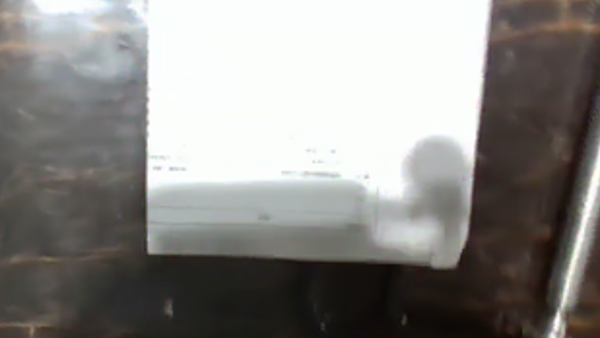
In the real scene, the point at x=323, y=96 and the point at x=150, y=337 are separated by 14.3 centimeters, point to point.
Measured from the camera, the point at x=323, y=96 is 41.2 centimeters away.
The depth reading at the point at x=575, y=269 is 43.6 centimeters.
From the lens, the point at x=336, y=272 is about 43.1 centimeters away.
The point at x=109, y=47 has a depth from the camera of 40.1 centimeters.
